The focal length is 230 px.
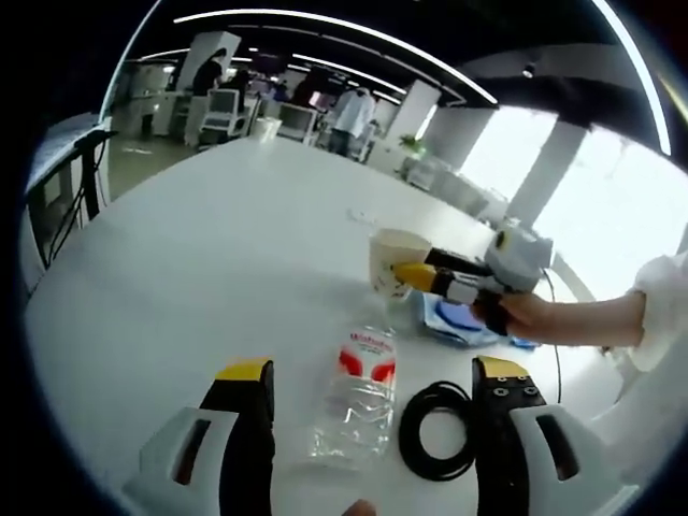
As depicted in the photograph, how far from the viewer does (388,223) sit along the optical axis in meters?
0.541

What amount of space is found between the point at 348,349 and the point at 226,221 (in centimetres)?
26.9

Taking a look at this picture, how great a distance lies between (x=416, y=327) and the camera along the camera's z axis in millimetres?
298

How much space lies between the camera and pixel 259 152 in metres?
0.594

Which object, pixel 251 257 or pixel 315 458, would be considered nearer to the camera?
pixel 315 458

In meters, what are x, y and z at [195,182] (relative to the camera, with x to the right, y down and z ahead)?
(-0.338, -0.164, 0.334)

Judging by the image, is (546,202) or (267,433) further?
(546,202)

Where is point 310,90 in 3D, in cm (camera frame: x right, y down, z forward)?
(-61.1, -189.0, 188.2)

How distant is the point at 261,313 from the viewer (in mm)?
215

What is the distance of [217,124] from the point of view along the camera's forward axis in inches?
71.79

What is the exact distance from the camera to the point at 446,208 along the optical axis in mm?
1014

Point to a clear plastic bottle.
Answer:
(355, 392)

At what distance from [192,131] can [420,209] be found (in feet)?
10.422

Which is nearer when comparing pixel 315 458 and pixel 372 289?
pixel 315 458

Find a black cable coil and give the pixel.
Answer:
(439,430)

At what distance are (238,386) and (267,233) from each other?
0.910ft

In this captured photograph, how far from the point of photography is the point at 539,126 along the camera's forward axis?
2226mm

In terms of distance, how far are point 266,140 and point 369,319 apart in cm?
80.2

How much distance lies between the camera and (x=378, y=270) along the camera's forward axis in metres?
0.269

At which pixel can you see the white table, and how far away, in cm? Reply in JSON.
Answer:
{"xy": [215, 247], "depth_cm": 24.8}
